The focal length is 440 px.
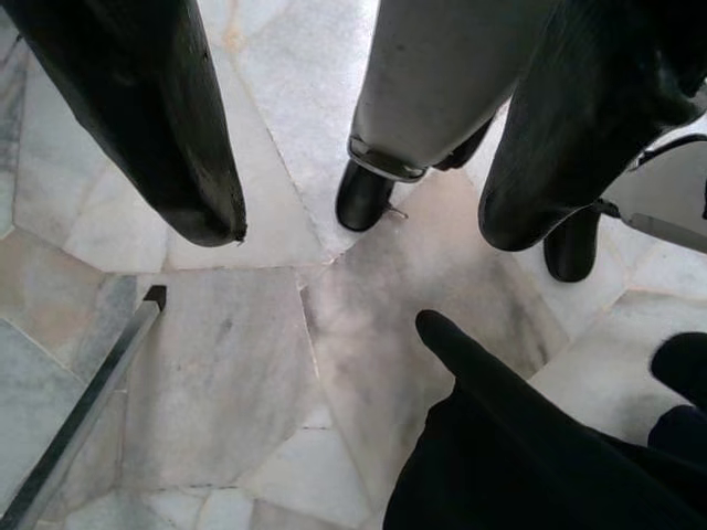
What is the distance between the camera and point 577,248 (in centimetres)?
59.3

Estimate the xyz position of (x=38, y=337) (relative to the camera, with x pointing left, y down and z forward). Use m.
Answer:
(0.462, 0.094, 0.639)

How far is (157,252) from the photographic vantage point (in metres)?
0.636

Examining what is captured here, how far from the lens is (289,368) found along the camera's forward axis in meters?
0.635

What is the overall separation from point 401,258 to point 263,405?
0.951ft

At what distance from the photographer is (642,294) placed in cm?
62.2

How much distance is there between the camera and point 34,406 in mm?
640

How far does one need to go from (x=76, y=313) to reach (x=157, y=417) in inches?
7.59

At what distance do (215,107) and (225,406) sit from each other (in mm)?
621

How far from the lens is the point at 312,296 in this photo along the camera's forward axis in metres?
0.633

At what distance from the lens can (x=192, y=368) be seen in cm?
63.6

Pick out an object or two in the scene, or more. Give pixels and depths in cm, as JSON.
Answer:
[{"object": "marble floor", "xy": [222, 366], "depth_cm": 63.5}]

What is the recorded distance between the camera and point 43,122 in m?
0.644

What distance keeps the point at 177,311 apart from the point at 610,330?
2.030ft

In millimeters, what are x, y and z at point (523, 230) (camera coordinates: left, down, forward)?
(-35, -9, 91)
